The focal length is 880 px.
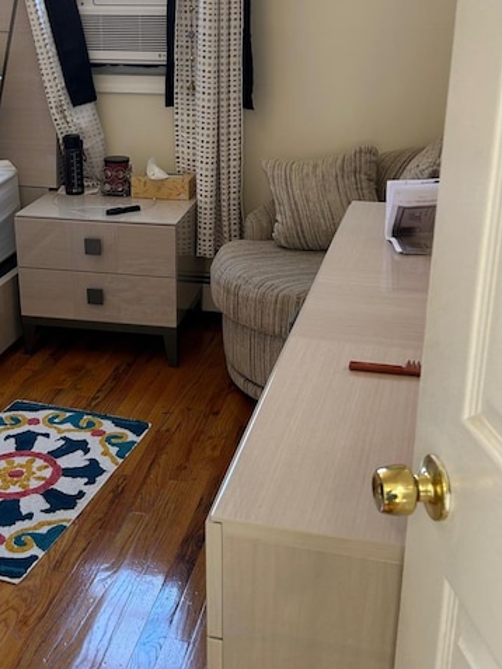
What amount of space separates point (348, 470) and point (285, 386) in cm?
27

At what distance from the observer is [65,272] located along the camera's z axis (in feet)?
10.3

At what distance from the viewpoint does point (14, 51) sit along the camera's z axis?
3275 millimetres

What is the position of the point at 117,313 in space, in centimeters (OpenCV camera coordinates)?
(-48, -8, 316)

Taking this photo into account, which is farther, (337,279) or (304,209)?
(304,209)

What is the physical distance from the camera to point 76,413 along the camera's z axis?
288 cm

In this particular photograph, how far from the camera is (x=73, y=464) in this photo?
8.47 feet

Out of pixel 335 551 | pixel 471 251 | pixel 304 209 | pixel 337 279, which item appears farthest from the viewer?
pixel 304 209

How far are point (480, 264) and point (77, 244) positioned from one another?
250 centimetres

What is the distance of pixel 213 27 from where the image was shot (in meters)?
3.08

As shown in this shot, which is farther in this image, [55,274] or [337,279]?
[55,274]

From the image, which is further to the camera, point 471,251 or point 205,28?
point 205,28

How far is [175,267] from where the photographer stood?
307 cm

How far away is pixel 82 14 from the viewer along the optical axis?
10.9 ft

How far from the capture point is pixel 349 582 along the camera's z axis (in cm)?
112

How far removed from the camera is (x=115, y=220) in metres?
3.04

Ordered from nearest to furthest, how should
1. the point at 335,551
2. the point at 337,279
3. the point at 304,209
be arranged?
the point at 335,551
the point at 337,279
the point at 304,209

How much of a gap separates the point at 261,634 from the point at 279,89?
98.0 inches

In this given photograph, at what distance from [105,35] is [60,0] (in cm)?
22

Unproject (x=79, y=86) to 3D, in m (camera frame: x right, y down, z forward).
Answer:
(-0.66, -0.95, 3.29)

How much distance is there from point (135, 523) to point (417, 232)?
1050 millimetres

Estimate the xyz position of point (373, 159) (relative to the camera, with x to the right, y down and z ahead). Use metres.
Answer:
(0.43, -0.61, 3.09)

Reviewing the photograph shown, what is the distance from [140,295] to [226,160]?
0.62 m
